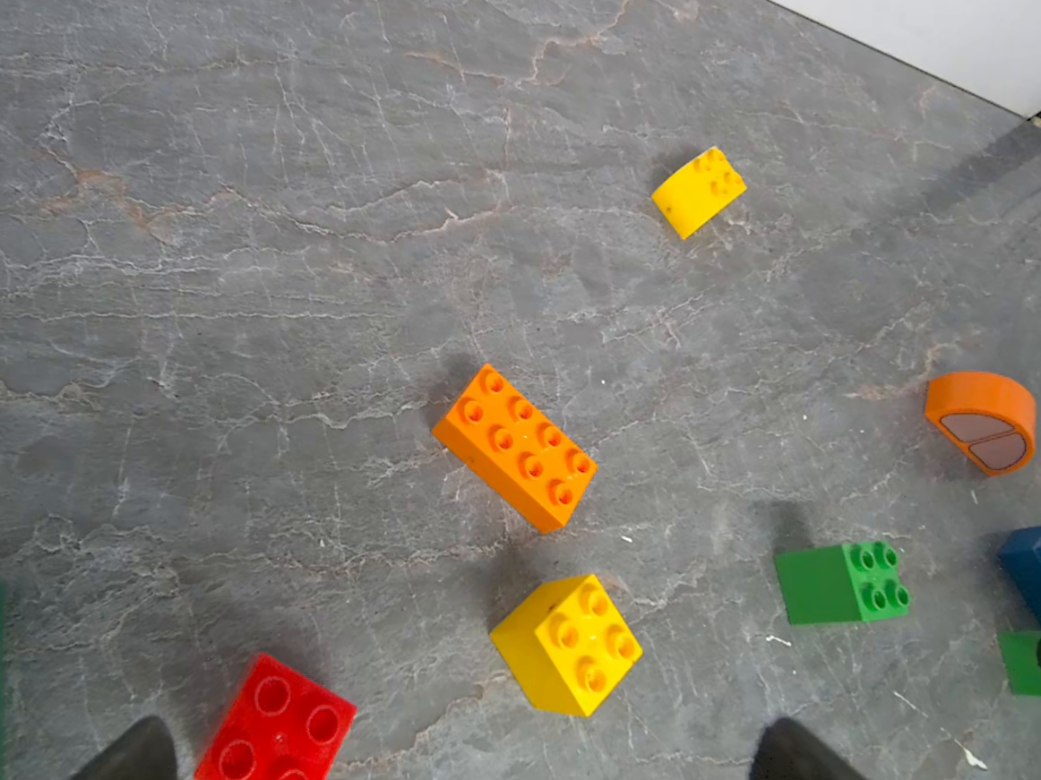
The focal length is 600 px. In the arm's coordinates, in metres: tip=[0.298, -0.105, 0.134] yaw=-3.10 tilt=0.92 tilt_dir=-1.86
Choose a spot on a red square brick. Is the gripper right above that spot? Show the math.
Red square brick: at (277, 743)
Where the gripper would land: (346, 703)
Offset right in the image ≈ -0.017 m
Offset up in the image ≈ -0.009 m
Image right, in the arm's axes = (cos(yaw), sin(yaw)) = (cos(-3.10), sin(-3.10)) = (-0.999, -0.042)
Image up, in the arm's axes = (-sin(yaw), cos(yaw)) = (0.042, -0.999)
Move = offset right × image right + offset up × image up = -0.017 × (-0.999, -0.042) + (-0.009) × (0.042, -0.999) = (0.017, 0.010) m
New position = tip + move = (0.298, -0.105) + (0.017, 0.010) = (0.315, -0.095) m
Distance to move = √(0.017² + 0.010²) = 0.01972 m
Lined up (within 0.02 m)? 0.01972 < 0.02, so yes
